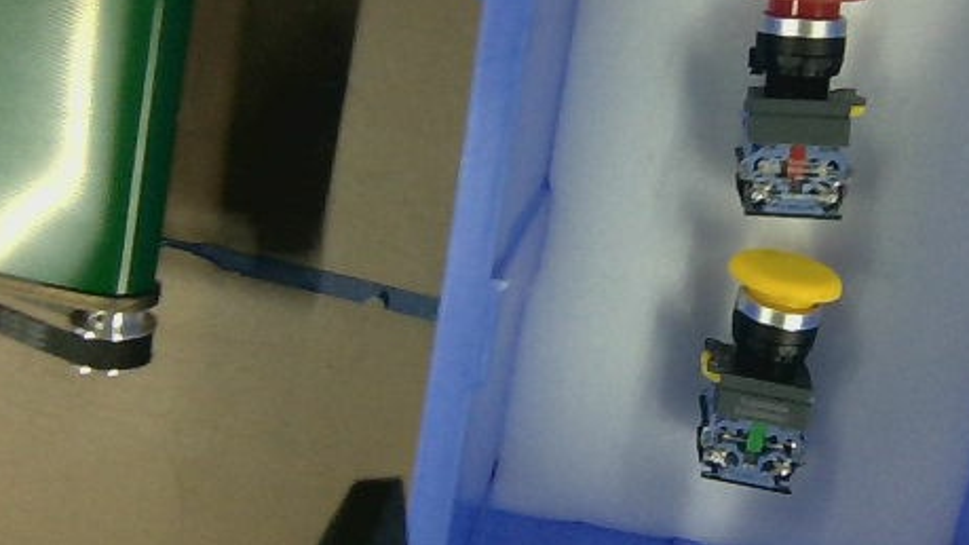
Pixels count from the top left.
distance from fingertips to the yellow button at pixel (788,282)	174 millimetres
